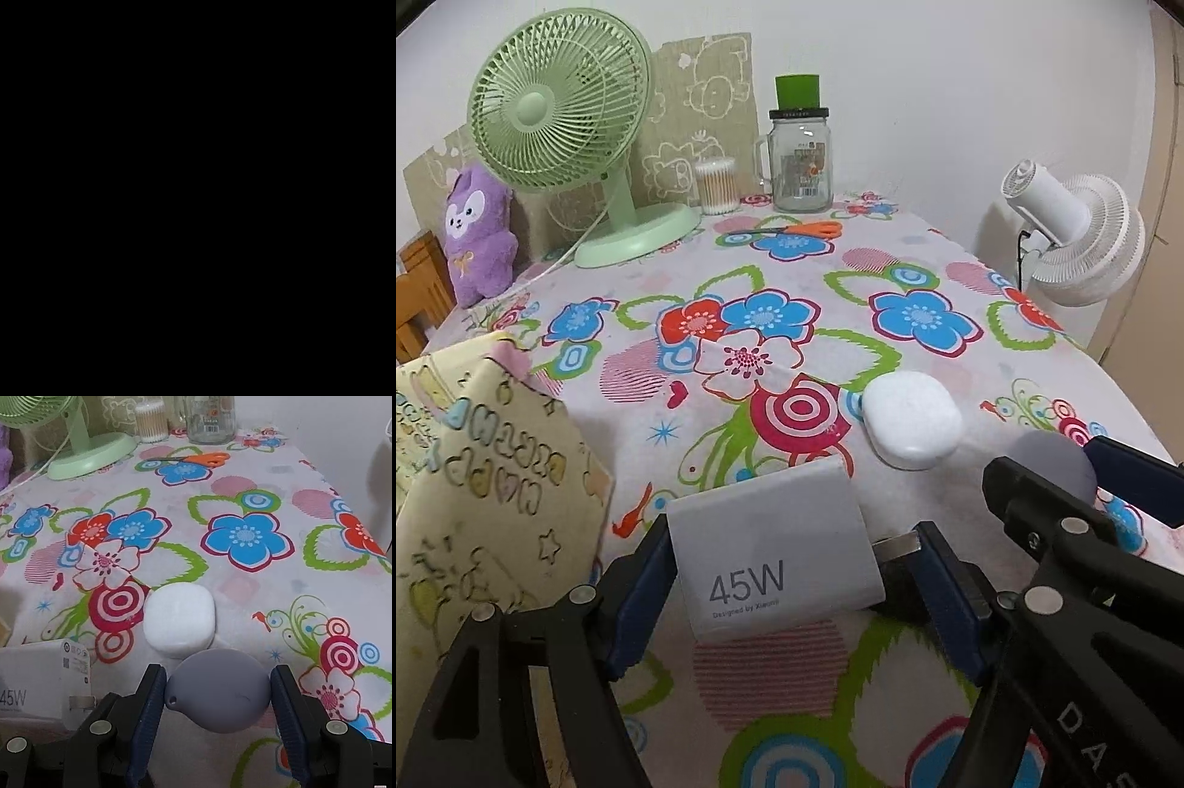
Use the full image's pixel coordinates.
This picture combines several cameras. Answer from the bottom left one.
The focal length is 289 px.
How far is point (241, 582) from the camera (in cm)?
21.8
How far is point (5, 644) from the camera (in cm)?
19.1
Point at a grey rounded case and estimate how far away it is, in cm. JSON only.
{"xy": [220, 691], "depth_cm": 11.3}
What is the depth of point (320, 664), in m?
0.169
